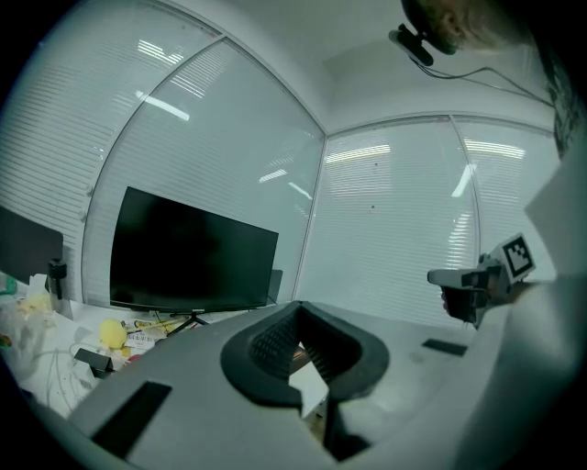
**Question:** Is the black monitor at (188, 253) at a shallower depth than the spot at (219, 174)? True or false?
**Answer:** True

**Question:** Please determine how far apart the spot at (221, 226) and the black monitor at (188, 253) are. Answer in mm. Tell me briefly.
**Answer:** The distance of the spot at (221, 226) from the black monitor at (188, 253) is about 151mm.

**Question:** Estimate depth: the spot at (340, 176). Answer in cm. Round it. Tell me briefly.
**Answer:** In this image, the depth of the spot at (340, 176) is roughly 106cm.

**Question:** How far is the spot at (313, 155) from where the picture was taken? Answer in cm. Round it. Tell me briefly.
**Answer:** The spot at (313, 155) lies at roughly 113cm from the camera.

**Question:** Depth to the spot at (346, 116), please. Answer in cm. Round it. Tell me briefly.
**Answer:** The distance between the lens and the spot at (346, 116) is 116cm.

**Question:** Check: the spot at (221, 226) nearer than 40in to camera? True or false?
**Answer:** True

